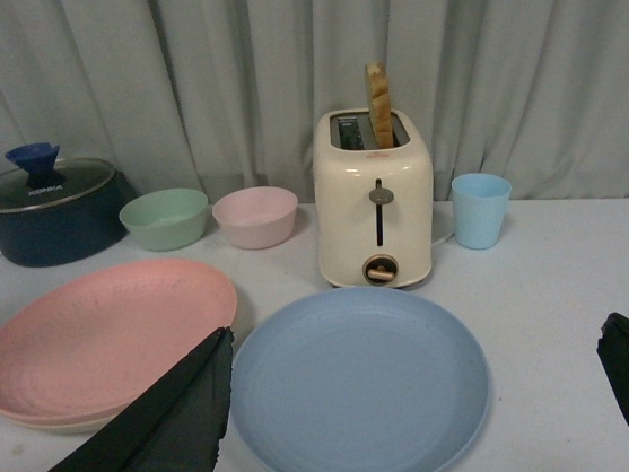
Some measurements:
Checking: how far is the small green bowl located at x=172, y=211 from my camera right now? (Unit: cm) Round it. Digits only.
68
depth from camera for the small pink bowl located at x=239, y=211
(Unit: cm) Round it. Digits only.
66
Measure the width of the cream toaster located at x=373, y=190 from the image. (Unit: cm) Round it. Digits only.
13
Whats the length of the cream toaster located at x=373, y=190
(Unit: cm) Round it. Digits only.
18
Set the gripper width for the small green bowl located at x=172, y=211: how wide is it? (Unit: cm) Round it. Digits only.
10
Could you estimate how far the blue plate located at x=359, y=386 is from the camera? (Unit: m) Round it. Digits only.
0.40
